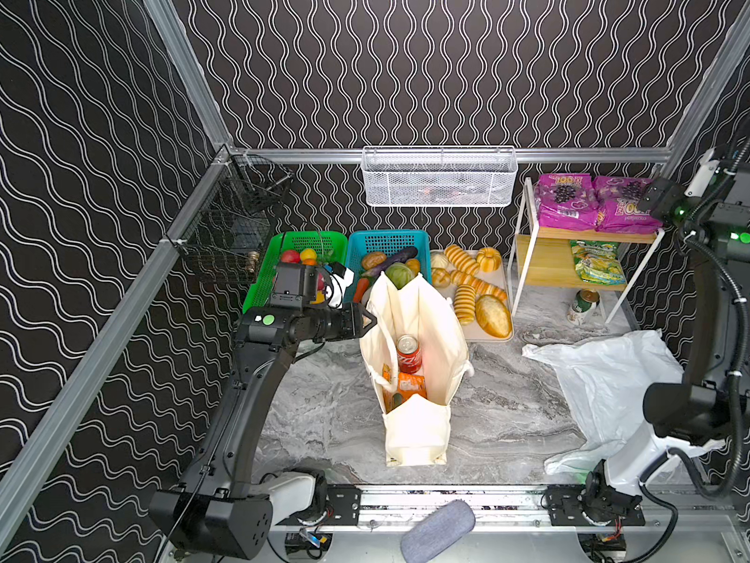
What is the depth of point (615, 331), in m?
1.05
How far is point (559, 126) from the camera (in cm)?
92.1
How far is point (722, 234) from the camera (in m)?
0.49
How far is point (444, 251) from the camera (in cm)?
121.3
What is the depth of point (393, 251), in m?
1.22
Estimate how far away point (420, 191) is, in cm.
97.9
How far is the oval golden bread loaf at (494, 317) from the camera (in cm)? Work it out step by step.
Opposite edges: (483, 296), (504, 338)
Actual span ~ 14.1 cm
Span in pixels = sqrt((504 - 483)**2 + (338 - 296)**2) = 47 px
Focal length ~ 350 px
Distance = focal length * actual span / span in pixels = 350 * 14.1 / 47 = 105.0 cm
